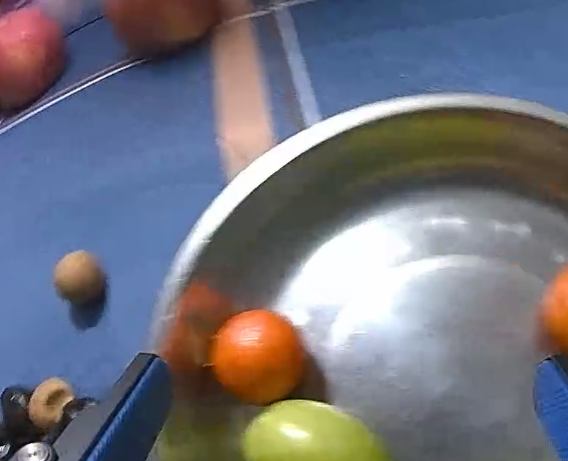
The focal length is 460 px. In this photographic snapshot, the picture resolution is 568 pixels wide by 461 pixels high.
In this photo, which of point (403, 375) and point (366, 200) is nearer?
point (403, 375)

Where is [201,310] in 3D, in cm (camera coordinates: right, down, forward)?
(-3.2, 3.1, 17.6)

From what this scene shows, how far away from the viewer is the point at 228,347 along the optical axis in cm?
15.7

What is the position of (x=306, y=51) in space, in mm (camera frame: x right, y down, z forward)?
(11, -100, 242)

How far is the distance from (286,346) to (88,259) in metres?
0.110

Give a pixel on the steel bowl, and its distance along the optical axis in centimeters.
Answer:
[452,340], 16.7 centimeters

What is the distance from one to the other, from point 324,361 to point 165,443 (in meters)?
0.070

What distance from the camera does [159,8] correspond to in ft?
0.794

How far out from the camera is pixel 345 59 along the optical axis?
0.765 ft

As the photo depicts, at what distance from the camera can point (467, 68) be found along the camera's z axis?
214 millimetres

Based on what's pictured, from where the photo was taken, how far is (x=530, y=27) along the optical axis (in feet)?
0.715

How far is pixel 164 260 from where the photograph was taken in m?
0.211

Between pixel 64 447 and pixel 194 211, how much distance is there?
0.491 ft

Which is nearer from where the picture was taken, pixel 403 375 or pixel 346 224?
pixel 403 375

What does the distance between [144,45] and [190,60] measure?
0.034 metres

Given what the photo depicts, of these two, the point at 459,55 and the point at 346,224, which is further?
the point at 459,55

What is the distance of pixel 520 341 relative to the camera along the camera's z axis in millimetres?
159

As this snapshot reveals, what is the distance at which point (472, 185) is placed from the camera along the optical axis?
18.3 centimetres
